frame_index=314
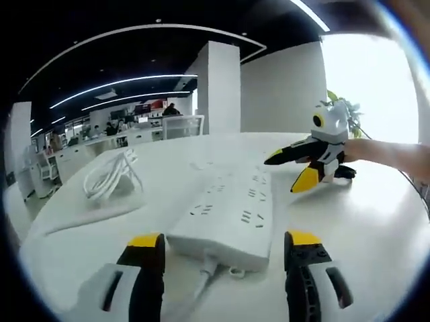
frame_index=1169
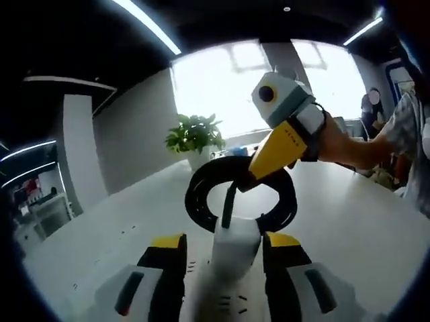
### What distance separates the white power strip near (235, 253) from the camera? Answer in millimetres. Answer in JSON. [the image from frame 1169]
{"estimate_mm": 95}

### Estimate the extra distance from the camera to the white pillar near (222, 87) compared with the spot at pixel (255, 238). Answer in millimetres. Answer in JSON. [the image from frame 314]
{"estimate_mm": 2187}

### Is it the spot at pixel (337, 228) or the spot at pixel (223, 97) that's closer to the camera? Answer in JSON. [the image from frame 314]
{"estimate": "spot at pixel (337, 228)"}

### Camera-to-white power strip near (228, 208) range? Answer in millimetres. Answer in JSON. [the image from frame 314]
{"estimate_mm": 134}

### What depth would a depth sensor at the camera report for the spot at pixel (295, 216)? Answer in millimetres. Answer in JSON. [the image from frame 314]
{"estimate_mm": 160}

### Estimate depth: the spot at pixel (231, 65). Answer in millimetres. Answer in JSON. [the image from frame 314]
{"estimate_mm": 2175}

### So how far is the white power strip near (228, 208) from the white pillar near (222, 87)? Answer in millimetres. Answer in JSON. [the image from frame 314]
{"estimate_mm": 2647}

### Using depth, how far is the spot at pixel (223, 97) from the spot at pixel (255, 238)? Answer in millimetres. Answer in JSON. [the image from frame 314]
{"estimate_mm": 2666}

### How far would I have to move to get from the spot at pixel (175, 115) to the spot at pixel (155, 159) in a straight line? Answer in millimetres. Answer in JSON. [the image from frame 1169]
{"estimate_mm": 823}

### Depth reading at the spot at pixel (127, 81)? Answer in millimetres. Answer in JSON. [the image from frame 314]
{"estimate_mm": 3075}

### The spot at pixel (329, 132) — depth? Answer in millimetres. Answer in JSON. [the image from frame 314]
{"estimate_mm": 196}

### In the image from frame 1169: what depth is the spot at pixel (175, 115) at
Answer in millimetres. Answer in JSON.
{"estimate_mm": 2076}

